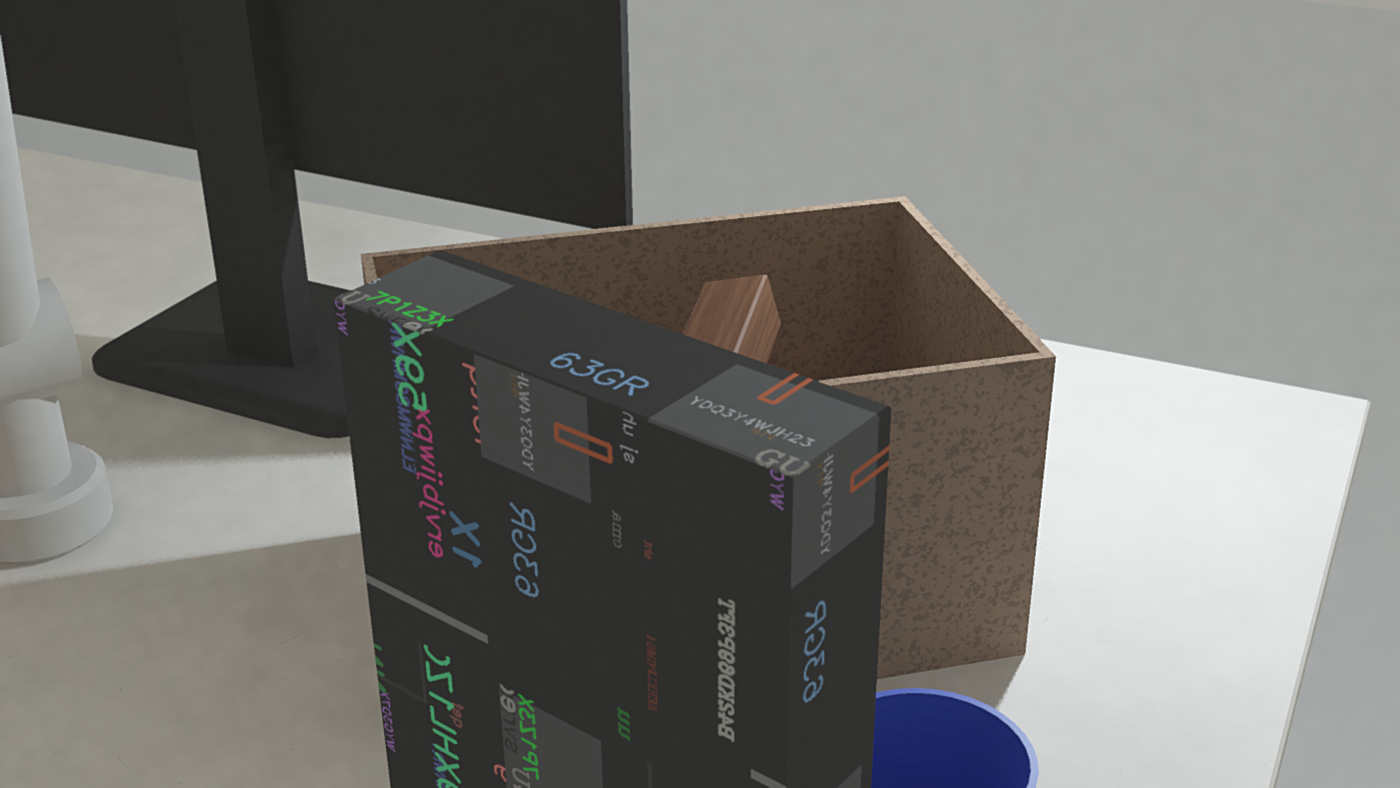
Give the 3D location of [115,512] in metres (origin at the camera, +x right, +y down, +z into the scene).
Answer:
(-0.337, 0.068, 1.009)

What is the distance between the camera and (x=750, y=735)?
1.871 ft

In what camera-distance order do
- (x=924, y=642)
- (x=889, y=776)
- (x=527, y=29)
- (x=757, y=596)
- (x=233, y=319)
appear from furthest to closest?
(x=233, y=319) > (x=527, y=29) > (x=924, y=642) > (x=889, y=776) > (x=757, y=596)

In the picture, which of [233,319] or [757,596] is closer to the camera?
[757,596]

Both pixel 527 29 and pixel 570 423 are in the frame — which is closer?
pixel 570 423

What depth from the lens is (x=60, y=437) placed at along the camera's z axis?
38.05 inches

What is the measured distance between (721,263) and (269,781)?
361mm

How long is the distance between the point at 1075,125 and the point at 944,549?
131.62 inches

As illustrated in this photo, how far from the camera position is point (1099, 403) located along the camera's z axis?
3.662ft

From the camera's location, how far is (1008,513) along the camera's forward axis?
2.761 ft

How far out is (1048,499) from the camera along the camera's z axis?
1.016 m

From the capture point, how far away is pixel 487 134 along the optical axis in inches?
40.27

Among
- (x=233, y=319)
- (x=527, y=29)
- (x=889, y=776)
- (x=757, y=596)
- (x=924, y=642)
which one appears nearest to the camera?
(x=757, y=596)

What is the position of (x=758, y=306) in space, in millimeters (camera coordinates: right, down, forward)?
(30, -44, 886)

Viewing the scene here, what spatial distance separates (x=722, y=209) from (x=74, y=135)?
1545 millimetres

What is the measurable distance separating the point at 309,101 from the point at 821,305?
344mm

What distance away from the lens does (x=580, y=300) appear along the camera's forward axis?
617 mm

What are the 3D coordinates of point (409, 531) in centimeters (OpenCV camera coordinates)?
(-10.7, 5.1, 64.7)

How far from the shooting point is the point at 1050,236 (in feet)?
11.387

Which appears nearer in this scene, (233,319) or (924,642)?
(924,642)

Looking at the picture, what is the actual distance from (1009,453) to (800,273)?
0.199 meters

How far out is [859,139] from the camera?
12.974 ft

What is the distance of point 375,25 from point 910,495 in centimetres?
44.0
